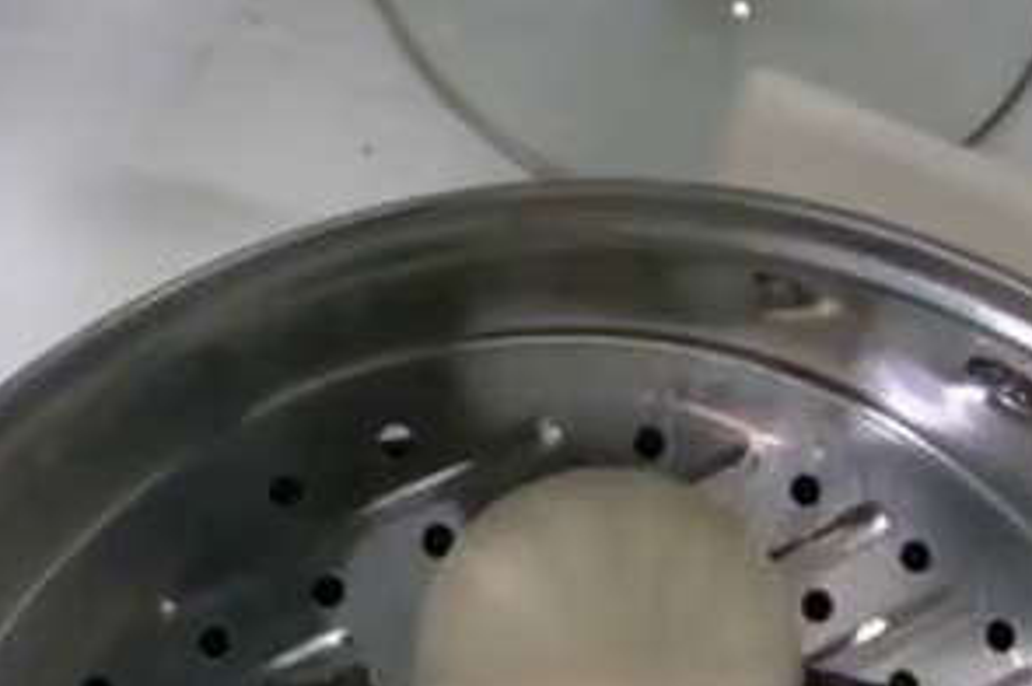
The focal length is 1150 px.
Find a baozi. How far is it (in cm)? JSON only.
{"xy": [592, 631], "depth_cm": 23.2}
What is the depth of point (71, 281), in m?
0.391
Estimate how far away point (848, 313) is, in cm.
21.0
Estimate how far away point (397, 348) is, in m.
0.230
